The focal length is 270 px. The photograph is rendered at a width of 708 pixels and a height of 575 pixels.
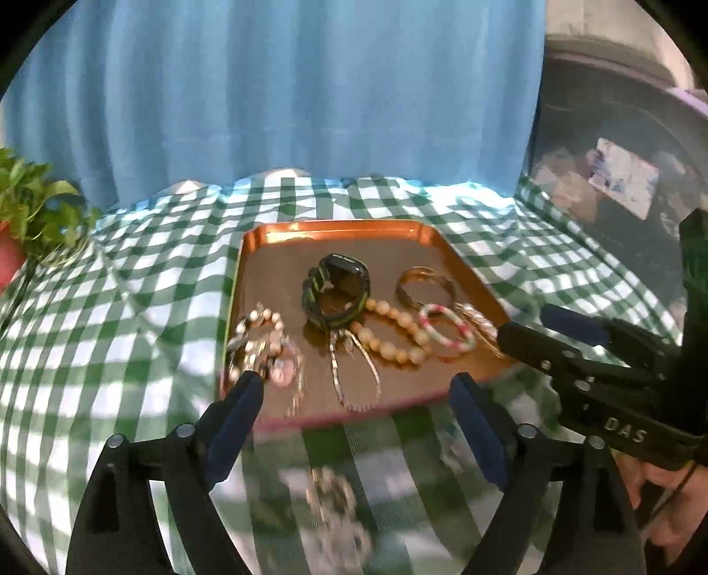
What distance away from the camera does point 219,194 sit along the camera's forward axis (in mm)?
431

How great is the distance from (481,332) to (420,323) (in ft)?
0.209

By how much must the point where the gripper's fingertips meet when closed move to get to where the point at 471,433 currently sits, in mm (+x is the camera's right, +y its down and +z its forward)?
(42, 13, -48)

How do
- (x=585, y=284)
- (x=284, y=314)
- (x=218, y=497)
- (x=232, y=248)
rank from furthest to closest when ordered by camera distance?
(x=585, y=284), (x=232, y=248), (x=284, y=314), (x=218, y=497)

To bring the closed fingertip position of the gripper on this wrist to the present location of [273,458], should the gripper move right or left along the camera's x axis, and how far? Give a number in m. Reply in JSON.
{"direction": "left", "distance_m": 0.051}

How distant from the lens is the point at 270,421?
16.0 centimetres

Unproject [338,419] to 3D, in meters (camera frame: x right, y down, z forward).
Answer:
(-0.010, 0.077, 0.162)

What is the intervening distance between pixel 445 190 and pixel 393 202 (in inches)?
6.68

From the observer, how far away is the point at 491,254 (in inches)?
13.92

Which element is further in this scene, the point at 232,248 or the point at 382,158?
the point at 382,158

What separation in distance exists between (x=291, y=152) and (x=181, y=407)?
1.531 ft

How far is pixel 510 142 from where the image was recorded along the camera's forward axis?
1.433 feet

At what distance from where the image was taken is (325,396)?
7.20 inches

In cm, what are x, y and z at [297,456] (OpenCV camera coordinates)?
(-3.6, 9.8, 14.7)

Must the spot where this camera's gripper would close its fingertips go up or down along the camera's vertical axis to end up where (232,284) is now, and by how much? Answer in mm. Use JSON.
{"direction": "up", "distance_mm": 49}

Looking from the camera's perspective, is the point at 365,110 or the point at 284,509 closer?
the point at 284,509

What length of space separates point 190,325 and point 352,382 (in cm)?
14.9

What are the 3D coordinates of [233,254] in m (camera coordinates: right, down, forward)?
(-0.138, -0.051, 0.286)

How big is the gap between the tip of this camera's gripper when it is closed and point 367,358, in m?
0.079

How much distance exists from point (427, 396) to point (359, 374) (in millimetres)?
54

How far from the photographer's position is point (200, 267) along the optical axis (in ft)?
0.895

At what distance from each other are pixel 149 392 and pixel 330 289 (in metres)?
0.193

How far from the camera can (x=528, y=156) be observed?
20.83 inches

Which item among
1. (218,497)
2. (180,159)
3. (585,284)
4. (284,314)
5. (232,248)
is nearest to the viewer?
(218,497)

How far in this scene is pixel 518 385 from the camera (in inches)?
7.54

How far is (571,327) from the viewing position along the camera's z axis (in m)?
0.152
